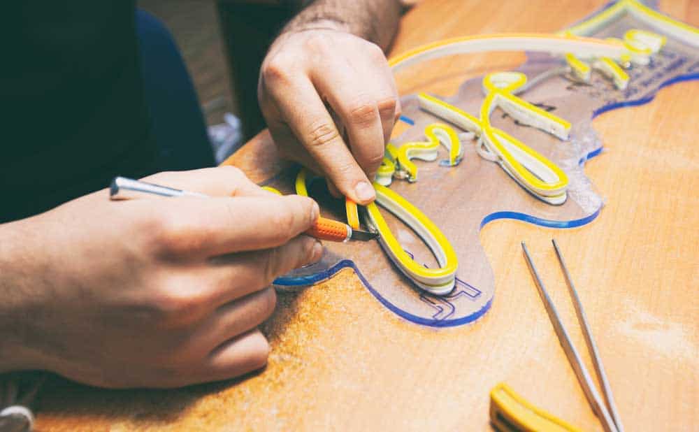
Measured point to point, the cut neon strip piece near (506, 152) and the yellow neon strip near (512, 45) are 138 mm apart.
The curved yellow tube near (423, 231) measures 29 mm across.
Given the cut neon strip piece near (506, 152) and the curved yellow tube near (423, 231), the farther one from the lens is the cut neon strip piece.
